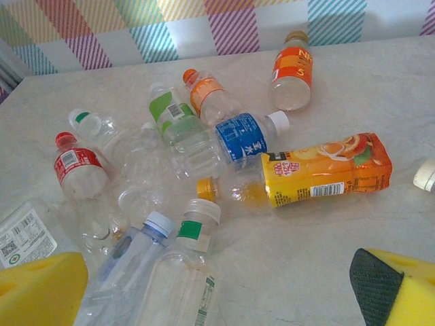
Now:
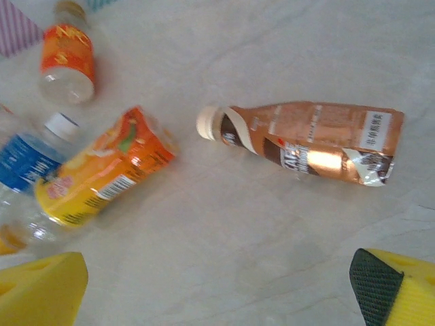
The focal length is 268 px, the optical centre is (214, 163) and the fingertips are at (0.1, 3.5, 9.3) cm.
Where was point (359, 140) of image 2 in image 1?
out of view
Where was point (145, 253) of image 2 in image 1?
[322, 257]
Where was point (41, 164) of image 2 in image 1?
[259, 144]
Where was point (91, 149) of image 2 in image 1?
[323, 150]
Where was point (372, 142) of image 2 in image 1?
out of view
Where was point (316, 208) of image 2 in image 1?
out of view
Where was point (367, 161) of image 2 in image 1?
out of view
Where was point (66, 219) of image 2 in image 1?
[276, 196]
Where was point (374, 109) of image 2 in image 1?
out of view
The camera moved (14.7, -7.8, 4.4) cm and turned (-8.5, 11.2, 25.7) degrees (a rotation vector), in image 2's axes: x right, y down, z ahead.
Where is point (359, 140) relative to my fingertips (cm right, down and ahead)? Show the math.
In image 1: out of view, so can't triangulate
Depth by eye ≈ 17.6 cm
Right of the camera = (x - centre x) * depth / focal length = (359 - 214) * 17.6 / 268 = 9.5 cm
Down from the camera = (y - centre y) * depth / focal length = (140 - 163) * 17.6 / 268 = -1.5 cm
From the fingertips = (right, down, depth) - fingertips = (9.5, -1.5, 17.6) - (0.1, 3.5, 9.3) = (9.4, -5.0, 8.3) cm
Between the fingers? no
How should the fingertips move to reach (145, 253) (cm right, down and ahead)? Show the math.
In image 1: (322, 257)
Lens distortion: small
With the camera's turn undone = (322, 257) rotated by (8.5, -11.2, -25.7) degrees = (283, 171)
Parallax in x = 283 - 145 = 138 px
Pixels from centre = 283 - 214 = 69 px
Depth = (focal length * move right - pixels from centre * move ahead) / parallax = (268 * 14.7 - 69 * 4.4) / 138 = (3939.6 - 303.6) / 138 = 3636 / 138 = 26.3 cm
Right of the camera = (x - centre x) * depth / focal length = (145 - 214) * 26.3 / 268 = -6.8 cm
Down from the camera = (y - centre y) * depth / focal length = (253 - 163) * 26.3 / 268 = 8.8 cm
From the fingertips = (right, down, depth) - fingertips = (-6.8, 8.8, 26.3) - (0.1, 3.5, 9.3) = (-6.9, 5.3, 17.0) cm
Between the fingers? no
